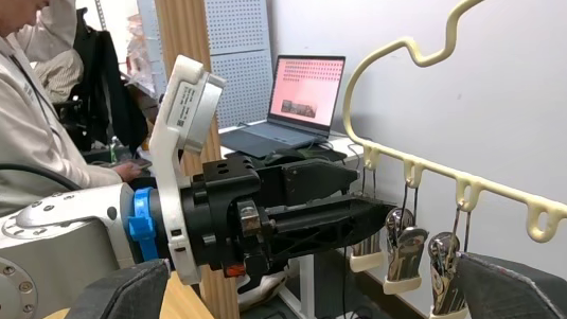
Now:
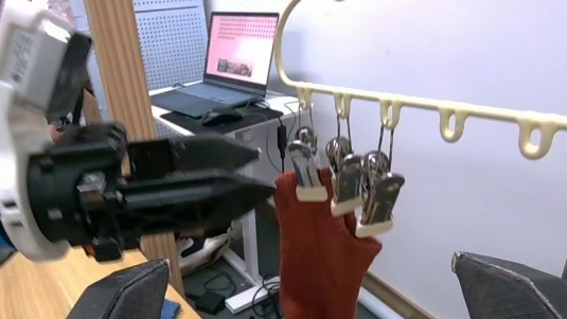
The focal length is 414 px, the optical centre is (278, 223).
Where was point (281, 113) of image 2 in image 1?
[344, 156]
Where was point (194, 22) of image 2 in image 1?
[260, 64]
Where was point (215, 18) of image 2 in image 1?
[281, 61]
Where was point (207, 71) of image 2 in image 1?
[271, 111]
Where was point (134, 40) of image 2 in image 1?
hidden
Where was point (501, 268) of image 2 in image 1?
on the gripper
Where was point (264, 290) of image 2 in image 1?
out of view
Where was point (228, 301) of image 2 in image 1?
out of view
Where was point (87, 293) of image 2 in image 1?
on the gripper
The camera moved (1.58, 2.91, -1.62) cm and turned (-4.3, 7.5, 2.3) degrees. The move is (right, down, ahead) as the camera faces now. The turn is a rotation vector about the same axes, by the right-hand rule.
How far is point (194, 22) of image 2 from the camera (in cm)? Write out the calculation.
In image 1: (260, 64)
Lens distortion: small
Corrected for the turn = (260, 64) rotated by (4.3, -7.5, -2.3) degrees = (196, 26)
Shift in y = 26 - 22 = 4 px, too small to triangulate
Estimated depth ≈ 154.6 cm
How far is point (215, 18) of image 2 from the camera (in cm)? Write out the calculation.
In image 1: (281, 61)
Lens distortion: small
Corrected for the turn = (281, 61) rotated by (4.3, -7.5, -2.3) degrees = (218, 23)
Shift in y = 23 - 18 = 5 px, too small to triangulate
Estimated depth ≈ 141.4 cm
